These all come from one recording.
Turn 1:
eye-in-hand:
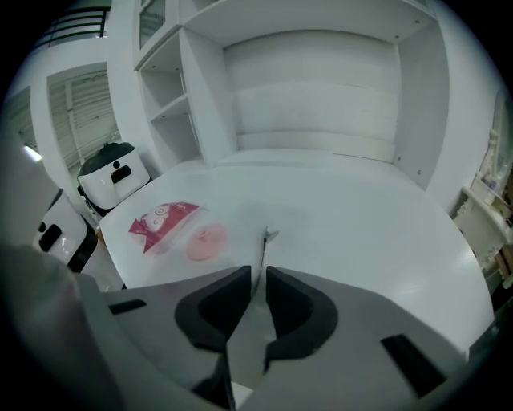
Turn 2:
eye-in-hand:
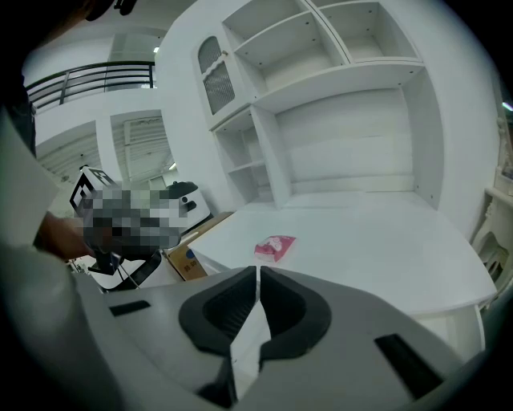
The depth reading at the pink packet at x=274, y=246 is 31.1 centimeters.
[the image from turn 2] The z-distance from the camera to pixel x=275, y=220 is 51.3 centimeters.
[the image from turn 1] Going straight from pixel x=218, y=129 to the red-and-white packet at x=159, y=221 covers 39.6 centimeters.
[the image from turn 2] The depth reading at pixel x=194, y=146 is 115.6 centimeters.
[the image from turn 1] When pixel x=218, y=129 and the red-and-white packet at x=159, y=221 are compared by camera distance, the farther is pixel x=218, y=129.
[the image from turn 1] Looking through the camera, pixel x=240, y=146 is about 54.1 centimeters away.
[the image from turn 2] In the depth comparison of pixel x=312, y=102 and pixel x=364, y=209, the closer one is pixel x=364, y=209.
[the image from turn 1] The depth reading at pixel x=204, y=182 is 30.5 centimeters.
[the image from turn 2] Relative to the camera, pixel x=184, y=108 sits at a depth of 100.2 centimeters.
